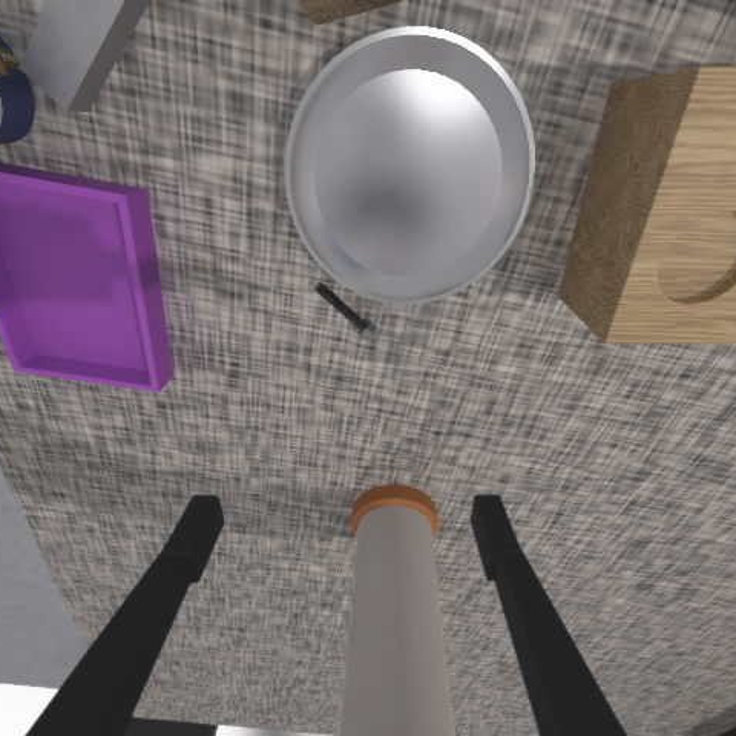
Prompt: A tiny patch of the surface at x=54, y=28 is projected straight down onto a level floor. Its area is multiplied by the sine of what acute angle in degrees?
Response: 90

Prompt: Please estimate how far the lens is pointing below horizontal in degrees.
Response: 58

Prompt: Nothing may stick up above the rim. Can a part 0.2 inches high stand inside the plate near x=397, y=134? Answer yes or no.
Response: Yes

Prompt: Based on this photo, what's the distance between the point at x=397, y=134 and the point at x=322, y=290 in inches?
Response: 4.2

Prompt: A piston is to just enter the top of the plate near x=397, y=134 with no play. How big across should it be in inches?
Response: 5.6

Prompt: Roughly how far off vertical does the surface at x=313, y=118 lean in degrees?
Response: 52

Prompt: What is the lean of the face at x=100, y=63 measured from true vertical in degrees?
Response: 1

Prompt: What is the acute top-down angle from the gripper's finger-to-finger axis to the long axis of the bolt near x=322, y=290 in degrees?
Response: 45

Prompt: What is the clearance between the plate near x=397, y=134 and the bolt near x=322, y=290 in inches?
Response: 0.5

